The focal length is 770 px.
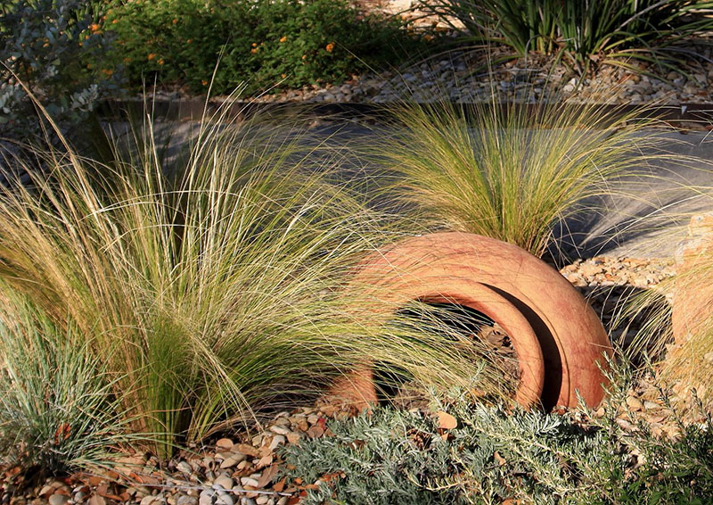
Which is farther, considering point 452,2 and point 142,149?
point 452,2

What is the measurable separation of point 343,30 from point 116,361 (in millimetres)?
5534

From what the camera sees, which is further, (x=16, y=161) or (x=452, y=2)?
(x=452, y=2)

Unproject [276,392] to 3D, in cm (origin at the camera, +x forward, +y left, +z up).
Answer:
(230, 24, -42)

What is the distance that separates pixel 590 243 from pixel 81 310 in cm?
249

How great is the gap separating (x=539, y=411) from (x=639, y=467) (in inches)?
12.2

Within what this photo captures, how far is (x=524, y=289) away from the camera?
2.52 metres

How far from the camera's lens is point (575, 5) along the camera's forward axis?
640 centimetres

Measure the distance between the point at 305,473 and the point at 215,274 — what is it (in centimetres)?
65

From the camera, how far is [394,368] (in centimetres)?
255

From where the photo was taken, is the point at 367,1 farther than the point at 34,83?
Yes

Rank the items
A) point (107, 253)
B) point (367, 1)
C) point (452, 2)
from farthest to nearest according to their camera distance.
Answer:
point (367, 1), point (452, 2), point (107, 253)

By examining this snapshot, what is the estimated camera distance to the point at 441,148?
344cm

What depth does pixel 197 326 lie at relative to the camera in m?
2.18

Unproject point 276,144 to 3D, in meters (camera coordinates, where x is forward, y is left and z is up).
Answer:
(4.02, 0.42, 0.57)

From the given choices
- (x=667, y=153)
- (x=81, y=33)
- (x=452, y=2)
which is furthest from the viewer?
(x=452, y=2)

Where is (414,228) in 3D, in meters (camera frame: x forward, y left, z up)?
(3.27, -0.25, 0.10)

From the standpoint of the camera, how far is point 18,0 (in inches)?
139

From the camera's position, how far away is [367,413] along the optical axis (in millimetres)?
2307

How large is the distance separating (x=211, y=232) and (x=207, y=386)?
18.8 inches

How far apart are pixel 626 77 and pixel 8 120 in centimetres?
494

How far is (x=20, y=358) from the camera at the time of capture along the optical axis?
220 cm

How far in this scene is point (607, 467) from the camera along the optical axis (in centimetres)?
175
